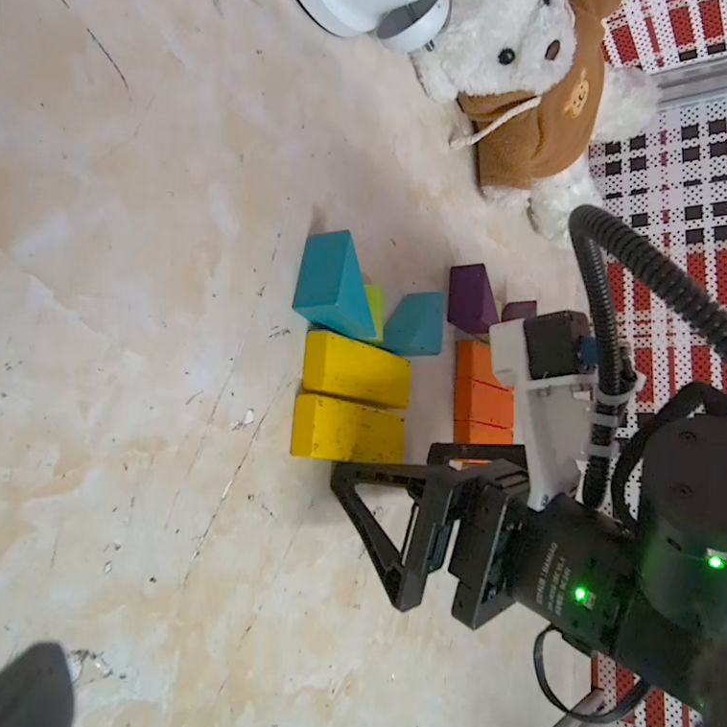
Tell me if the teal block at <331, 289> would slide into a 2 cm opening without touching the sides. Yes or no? No.
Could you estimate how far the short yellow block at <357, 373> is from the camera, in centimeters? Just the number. 36.5
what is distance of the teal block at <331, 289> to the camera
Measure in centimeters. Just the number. 33.5
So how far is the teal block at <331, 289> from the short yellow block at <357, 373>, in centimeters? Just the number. 5.4
